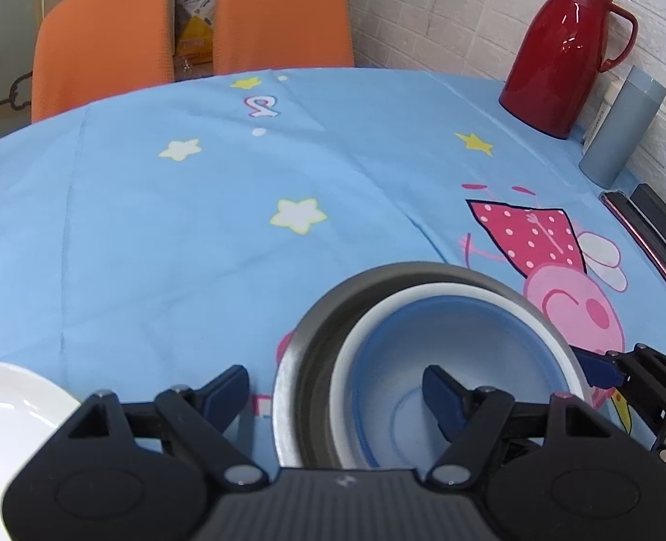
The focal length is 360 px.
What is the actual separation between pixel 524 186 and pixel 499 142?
92 millimetres

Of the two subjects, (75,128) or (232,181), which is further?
(75,128)

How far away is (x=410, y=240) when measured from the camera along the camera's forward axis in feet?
0.79

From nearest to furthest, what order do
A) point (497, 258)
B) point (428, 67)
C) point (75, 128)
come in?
point (497, 258), point (75, 128), point (428, 67)

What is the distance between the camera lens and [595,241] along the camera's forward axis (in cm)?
28.8

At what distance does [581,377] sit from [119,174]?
0.34 metres

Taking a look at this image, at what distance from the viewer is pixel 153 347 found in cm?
16.5

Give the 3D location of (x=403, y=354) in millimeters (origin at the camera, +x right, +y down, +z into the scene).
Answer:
(31, 36, 150)

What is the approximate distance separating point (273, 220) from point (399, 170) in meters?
0.13

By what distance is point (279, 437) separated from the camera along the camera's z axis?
10.8 cm

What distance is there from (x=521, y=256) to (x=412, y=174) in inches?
4.58

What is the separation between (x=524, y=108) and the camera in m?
0.45

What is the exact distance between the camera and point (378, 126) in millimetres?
347

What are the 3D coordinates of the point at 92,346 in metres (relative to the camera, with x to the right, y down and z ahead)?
(-0.131, 0.040, 0.157)

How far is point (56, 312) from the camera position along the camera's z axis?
0.17m

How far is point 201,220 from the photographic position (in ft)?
0.74

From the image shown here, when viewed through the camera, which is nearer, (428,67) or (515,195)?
(515,195)

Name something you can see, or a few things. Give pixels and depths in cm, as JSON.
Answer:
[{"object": "bowls", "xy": [433, 350], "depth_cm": 15.4}]
